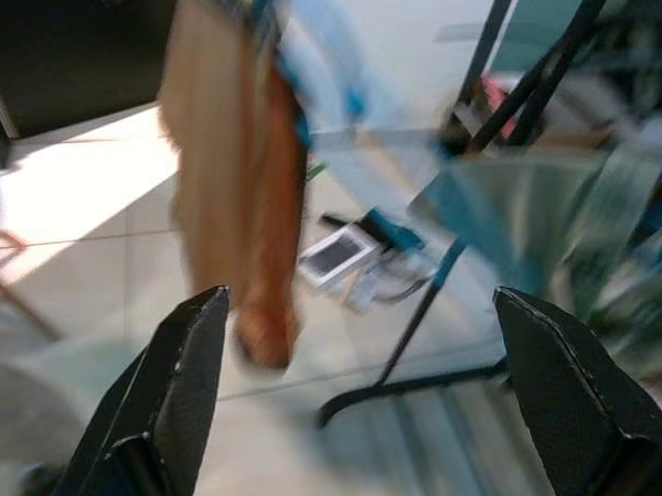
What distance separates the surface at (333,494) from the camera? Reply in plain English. The camera is separated from the surface at (333,494) by 34.5 inches.
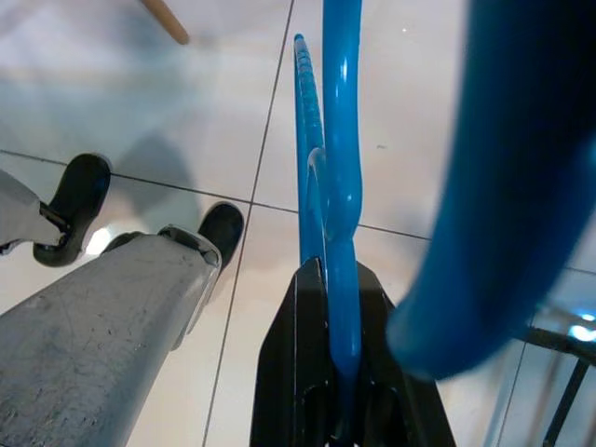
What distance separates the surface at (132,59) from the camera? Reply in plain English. The camera is separated from the surface at (132,59) by 24.6 inches.
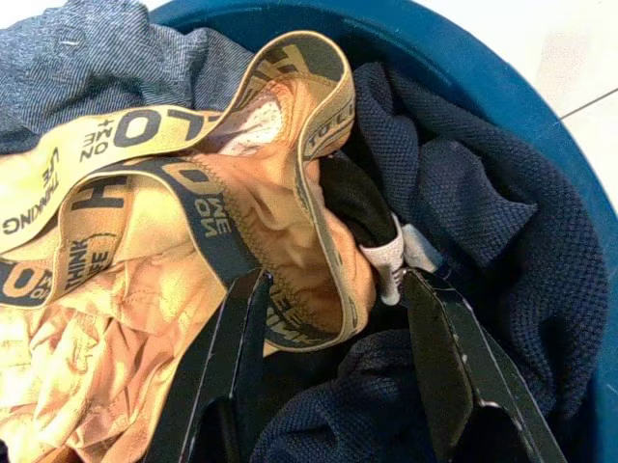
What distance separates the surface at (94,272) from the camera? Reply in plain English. The camera is separated from the surface at (94,272) by 6.3 inches.
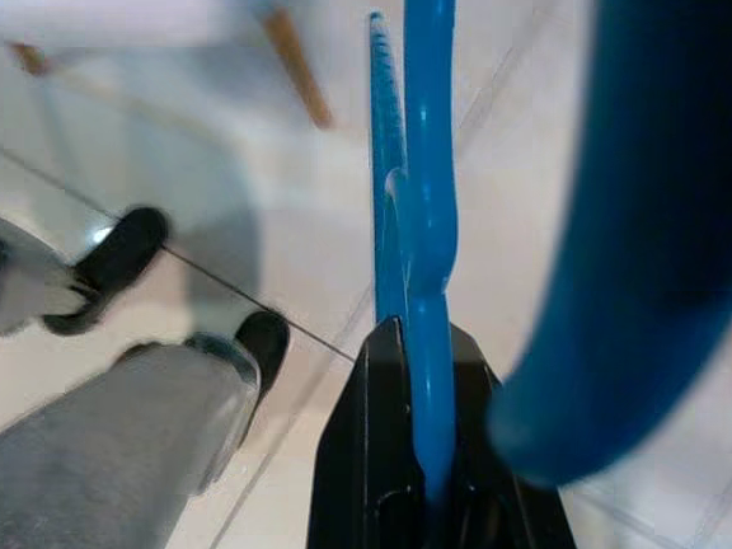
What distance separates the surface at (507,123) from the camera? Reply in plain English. The camera is separated from the surface at (507,123) by 25.9 inches.
